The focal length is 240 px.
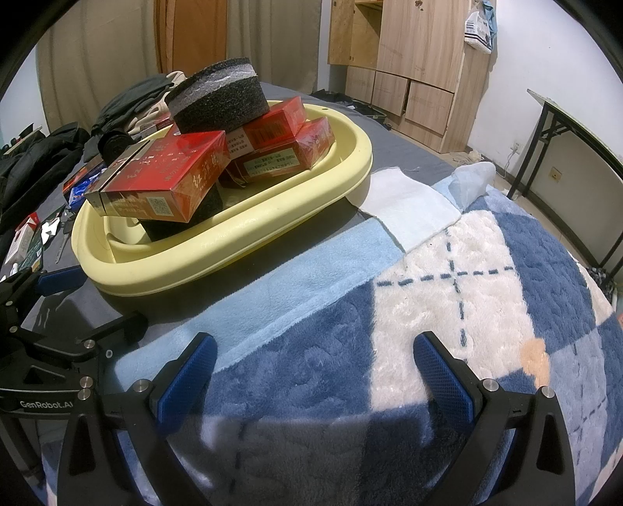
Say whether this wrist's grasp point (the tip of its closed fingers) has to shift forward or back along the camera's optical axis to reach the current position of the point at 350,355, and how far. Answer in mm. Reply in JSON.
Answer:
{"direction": "back", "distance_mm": 26}

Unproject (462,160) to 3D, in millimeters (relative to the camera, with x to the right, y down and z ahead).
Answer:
(1032, -748, 1350)

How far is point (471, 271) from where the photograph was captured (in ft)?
0.413

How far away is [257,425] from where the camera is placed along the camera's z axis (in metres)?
0.084

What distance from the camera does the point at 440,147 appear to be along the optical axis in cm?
133.0

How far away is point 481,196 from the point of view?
17.3 centimetres

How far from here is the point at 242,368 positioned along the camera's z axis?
10.0cm

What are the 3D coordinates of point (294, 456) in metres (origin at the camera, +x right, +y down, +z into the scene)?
(-0.008, 0.076, 0.075)

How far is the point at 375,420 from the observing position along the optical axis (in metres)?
0.086

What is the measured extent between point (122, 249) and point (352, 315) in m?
0.162

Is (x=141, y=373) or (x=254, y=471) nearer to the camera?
(x=254, y=471)

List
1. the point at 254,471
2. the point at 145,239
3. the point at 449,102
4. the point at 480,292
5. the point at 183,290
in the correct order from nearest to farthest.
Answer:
the point at 254,471
the point at 480,292
the point at 183,290
the point at 145,239
the point at 449,102

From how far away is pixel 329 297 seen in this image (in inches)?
4.89

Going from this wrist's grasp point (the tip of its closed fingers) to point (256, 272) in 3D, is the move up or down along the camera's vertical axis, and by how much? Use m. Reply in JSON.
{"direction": "up", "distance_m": 0.033}

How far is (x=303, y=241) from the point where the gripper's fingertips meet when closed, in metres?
0.062

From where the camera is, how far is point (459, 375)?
69mm

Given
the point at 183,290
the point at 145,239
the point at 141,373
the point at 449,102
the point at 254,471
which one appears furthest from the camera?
the point at 449,102

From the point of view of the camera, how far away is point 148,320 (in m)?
0.124

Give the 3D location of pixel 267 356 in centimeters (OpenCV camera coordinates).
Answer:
(-2.1, 4.0, 10.4)

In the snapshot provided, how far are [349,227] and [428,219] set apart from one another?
5.6 cm

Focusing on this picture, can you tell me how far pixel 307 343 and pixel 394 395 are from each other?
1.81 inches

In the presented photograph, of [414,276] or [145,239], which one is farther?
[145,239]

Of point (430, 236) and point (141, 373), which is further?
point (430, 236)

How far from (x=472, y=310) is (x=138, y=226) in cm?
25.9

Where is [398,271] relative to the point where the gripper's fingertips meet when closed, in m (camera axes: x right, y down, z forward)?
(0.046, -0.034, 0.001)

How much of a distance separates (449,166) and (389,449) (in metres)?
0.277

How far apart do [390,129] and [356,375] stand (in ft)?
6.285
